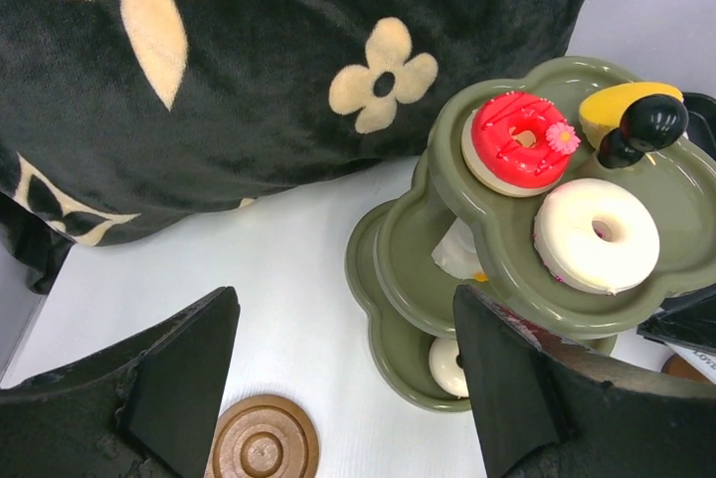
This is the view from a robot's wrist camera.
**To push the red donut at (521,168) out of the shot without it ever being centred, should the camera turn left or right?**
Left

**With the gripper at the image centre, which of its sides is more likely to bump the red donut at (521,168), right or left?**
Right

